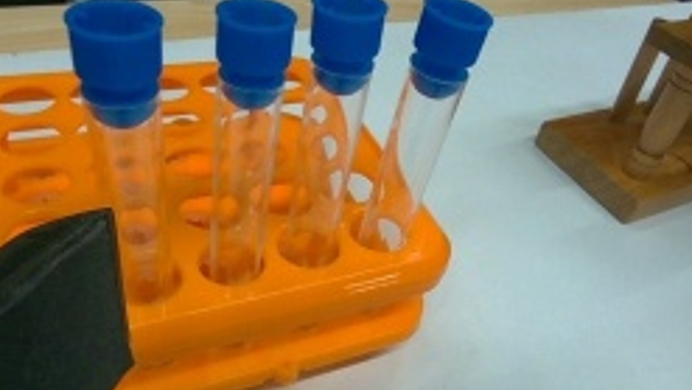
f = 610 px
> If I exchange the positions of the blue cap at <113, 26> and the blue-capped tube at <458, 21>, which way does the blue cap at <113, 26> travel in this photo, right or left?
right
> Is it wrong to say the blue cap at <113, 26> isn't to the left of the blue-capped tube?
yes
